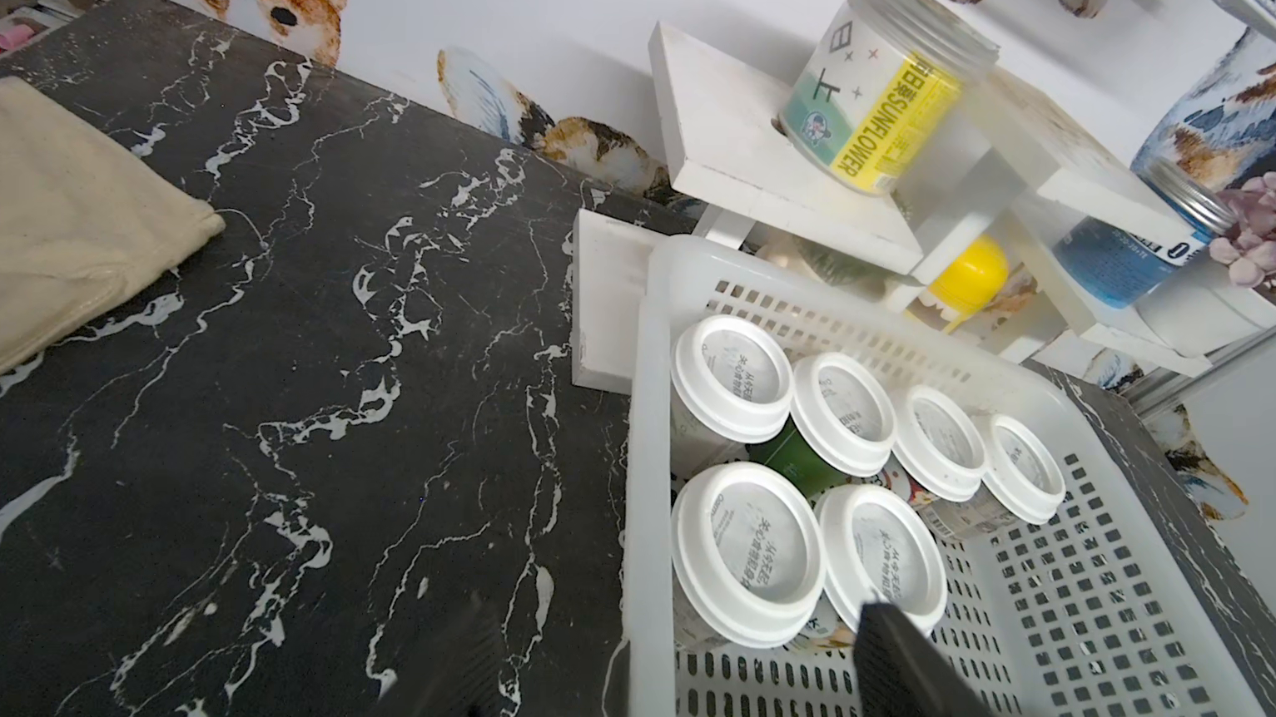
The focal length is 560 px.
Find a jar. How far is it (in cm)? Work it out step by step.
Location: (896, 56)
Opposite edges: (820, 42), (935, 127)
Span in the image = √((935 − 820)² + (127 − 42)²) = 143 px
True span ≈ 7.4 cm
Distance from the camera = focal length × true span ÷ span in the image = 560 × 7.4 ÷ 143 = 29.0 cm
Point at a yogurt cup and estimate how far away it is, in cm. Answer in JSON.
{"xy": [747, 538], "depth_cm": 23.7}
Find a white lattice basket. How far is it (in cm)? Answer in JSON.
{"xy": [1079, 638], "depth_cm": 34.9}
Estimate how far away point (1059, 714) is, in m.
0.34
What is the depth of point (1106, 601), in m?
0.35
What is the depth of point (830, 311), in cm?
35.1
